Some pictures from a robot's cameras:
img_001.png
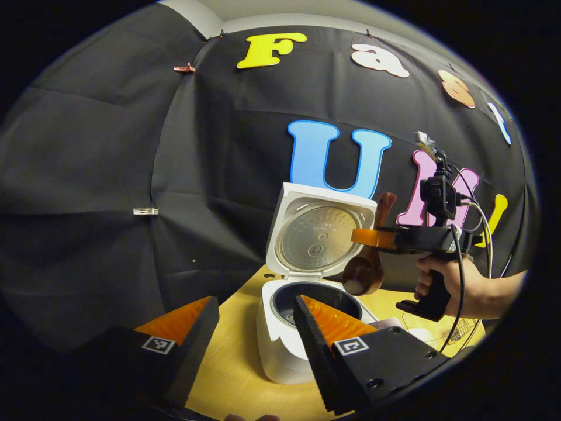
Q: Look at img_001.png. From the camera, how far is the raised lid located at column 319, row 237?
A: 413 mm.
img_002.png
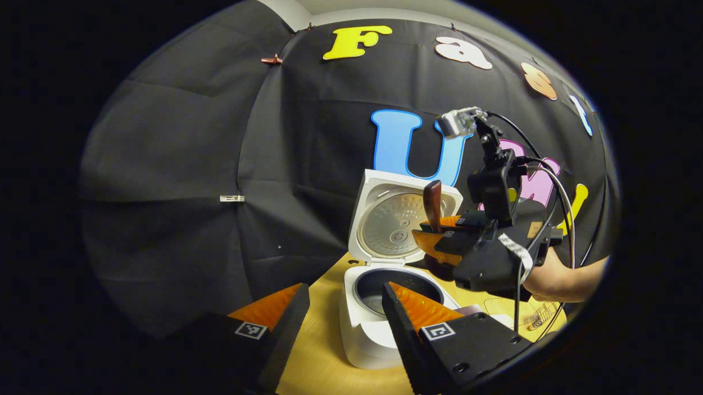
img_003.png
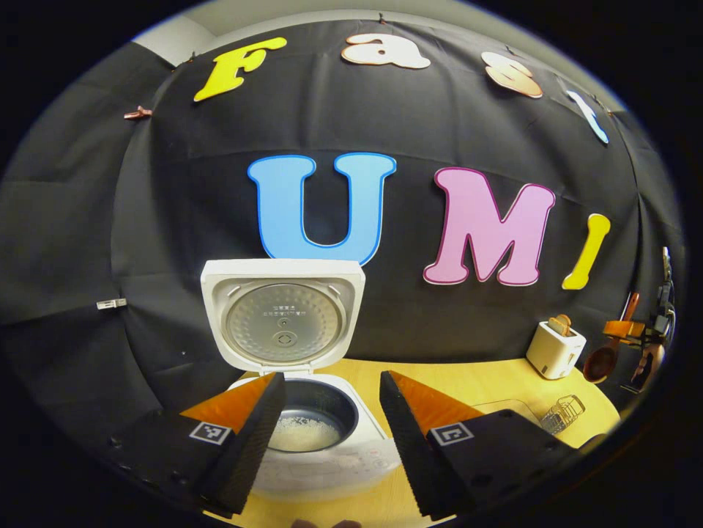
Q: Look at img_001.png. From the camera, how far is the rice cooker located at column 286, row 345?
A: 186 mm.
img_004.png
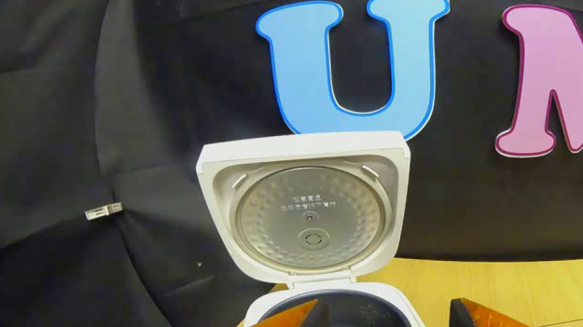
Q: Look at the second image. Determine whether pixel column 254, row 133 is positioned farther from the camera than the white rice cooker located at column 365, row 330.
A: Yes.
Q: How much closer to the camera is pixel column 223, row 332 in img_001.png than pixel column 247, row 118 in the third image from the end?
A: 199 mm.
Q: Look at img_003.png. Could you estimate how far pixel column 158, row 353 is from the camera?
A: 531 mm.
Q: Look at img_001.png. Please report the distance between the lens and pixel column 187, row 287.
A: 703 mm.
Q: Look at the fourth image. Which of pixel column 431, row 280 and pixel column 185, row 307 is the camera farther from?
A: Pixel column 185, row 307.
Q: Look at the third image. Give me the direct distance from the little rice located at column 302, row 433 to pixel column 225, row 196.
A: 641 mm.
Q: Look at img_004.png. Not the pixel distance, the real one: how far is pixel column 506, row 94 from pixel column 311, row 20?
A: 360 mm.
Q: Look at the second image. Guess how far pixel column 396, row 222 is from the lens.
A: 393 mm.
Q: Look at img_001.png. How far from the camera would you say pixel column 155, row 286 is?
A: 582 mm.
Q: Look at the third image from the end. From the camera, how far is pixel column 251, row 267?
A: 651 mm.
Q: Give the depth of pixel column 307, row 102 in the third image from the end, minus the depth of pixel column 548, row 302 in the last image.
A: 231 mm.
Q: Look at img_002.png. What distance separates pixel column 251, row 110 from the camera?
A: 558 mm.
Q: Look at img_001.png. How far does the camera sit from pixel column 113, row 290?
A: 401 mm.
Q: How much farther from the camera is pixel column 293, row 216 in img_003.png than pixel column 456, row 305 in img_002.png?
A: 246 mm.
